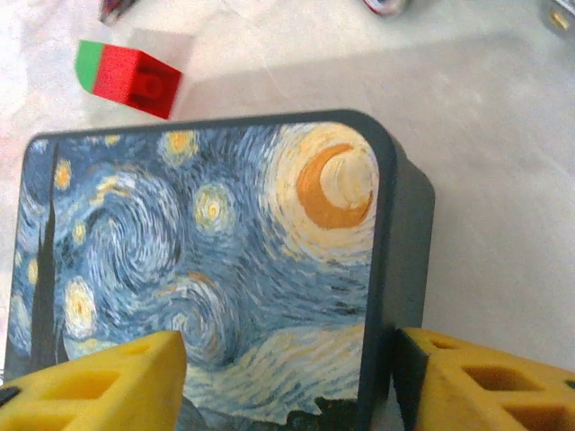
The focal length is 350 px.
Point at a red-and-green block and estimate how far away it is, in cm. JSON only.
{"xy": [119, 74], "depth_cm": 20.3}
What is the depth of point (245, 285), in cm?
10.3
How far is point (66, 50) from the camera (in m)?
0.300
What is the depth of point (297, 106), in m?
0.176
